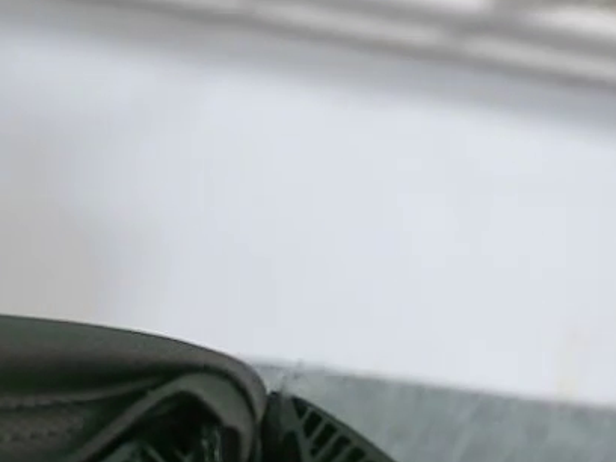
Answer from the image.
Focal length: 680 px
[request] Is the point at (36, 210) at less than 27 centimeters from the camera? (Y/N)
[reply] N.
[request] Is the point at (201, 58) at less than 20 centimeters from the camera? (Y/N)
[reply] N.
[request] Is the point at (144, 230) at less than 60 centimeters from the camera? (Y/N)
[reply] Y.
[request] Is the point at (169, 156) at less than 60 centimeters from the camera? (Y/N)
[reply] Y.
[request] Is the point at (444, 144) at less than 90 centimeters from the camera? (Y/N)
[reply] Y.
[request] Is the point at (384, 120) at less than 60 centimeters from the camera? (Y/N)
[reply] Y.
